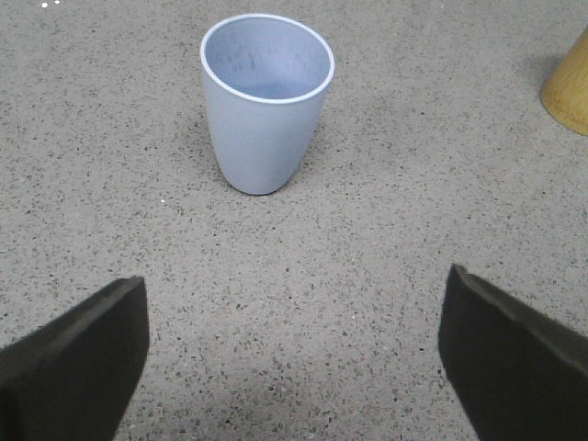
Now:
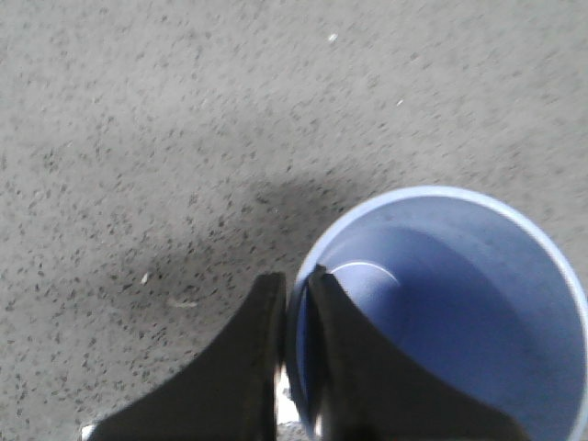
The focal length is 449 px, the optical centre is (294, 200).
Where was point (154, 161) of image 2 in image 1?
[156, 94]
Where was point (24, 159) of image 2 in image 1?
[78, 90]
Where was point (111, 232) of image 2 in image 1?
[127, 125]
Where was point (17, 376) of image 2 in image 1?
[60, 191]
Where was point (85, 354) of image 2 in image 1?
[105, 182]
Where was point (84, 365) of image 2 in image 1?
[104, 188]
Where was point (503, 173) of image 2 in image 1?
[376, 107]
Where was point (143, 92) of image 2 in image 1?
[152, 64]
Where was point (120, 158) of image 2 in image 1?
[135, 92]
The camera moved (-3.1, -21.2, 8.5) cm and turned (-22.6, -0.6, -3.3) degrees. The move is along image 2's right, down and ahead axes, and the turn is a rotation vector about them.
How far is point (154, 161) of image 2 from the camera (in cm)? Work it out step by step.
Same point in image 1: (156, 94)
Lens distortion: small
Corrected for the turn = (156, 94) rotated by (22.6, 0.6, 3.3) degrees = (147, -134)
Disparity in y = -134 − 161 = -295 px
Pixels from centre = -134 − 200 = -334 px
Depth = (focal length × move down − pixels from centre × move ahead) ÷ disparity = (449 × (-21.2) − (-334) × 8.5) ÷ (-295) = (-9518.8 − (-2839)) ÷ (-295) = -6679.8 ÷ (-295) = 22.6 cm
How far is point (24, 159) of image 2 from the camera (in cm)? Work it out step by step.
Same point in image 1: (78, 90)
Lens distortion: small
Corrected for the turn = (78, 90) rotated by (22.6, 0.6, 3.3) degrees = (53, -145)
Disparity in y = -145 − 159 = -304 px
Pixels from centre = -145 − 200 = -345 px
Depth = (focal length × move down − pixels from centre × move ahead) ÷ disparity = (449 × (-21.2) − (-345) × 8.5) ÷ (-304) = (-9518.8 − (-2932.5)) ÷ (-304) = -6586.3 ÷ (-304) = 21.7 cm
